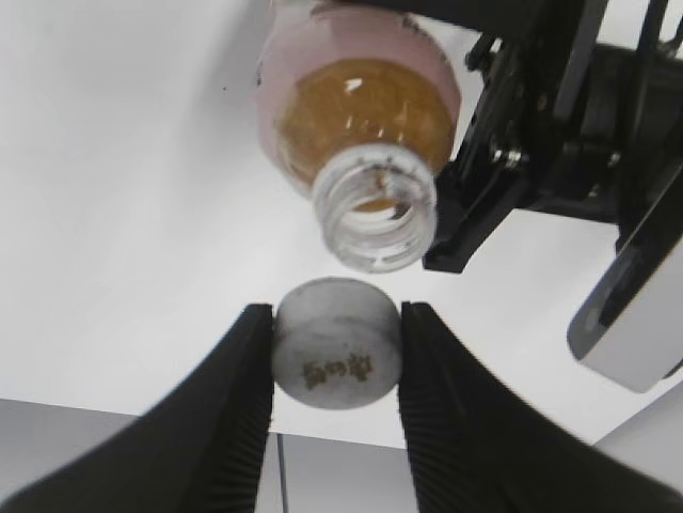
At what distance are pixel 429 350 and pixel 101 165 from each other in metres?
0.291

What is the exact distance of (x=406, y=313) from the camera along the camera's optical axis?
4.41 inches

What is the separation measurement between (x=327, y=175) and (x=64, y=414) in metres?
0.491

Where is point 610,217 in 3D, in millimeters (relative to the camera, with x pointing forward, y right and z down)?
(181, 92, -7)

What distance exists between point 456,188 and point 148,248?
0.824 feet

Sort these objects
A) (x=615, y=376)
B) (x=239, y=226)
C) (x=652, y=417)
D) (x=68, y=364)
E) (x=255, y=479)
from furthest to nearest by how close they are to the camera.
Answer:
(x=652, y=417), (x=68, y=364), (x=239, y=226), (x=615, y=376), (x=255, y=479)

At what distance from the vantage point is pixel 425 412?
93 mm

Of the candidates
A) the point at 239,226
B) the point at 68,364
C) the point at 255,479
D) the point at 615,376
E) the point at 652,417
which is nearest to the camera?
the point at 255,479

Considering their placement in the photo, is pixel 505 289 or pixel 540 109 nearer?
pixel 540 109

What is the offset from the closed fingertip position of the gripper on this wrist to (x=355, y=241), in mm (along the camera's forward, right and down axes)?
(6, 4, -25)

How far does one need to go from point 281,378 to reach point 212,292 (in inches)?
12.43

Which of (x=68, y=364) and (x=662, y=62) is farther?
(x=68, y=364)

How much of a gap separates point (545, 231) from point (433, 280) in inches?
3.94

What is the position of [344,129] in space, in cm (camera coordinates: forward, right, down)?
(13.5, 0.0, -2.8)

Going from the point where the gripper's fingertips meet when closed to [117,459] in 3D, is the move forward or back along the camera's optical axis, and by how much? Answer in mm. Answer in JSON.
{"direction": "back", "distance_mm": 55}

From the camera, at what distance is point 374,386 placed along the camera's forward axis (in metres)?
0.110

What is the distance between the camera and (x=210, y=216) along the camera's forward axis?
0.367 meters

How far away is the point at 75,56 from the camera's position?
283mm

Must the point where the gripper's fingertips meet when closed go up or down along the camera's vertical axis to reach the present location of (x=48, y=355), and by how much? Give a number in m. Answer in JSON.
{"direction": "down", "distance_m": 0.068}

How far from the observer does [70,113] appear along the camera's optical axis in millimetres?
302

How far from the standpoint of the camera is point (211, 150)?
1.099ft

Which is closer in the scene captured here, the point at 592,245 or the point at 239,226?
the point at 239,226

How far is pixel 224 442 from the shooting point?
2.85 inches

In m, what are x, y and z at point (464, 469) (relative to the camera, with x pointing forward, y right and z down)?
(0.067, 0.015, 0.029)

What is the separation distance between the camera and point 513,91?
0.180 meters

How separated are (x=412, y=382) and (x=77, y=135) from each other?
0.283 metres

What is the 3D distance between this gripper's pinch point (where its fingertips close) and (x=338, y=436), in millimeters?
503
